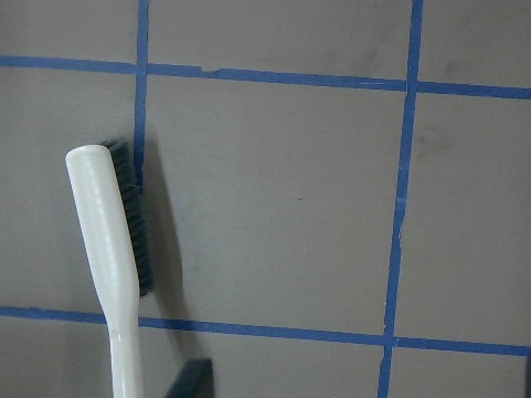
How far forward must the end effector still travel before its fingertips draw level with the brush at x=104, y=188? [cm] 26.2
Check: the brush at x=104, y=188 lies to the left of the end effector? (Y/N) Y
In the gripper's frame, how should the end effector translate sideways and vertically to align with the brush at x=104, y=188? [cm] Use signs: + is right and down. -19.9, -2.7
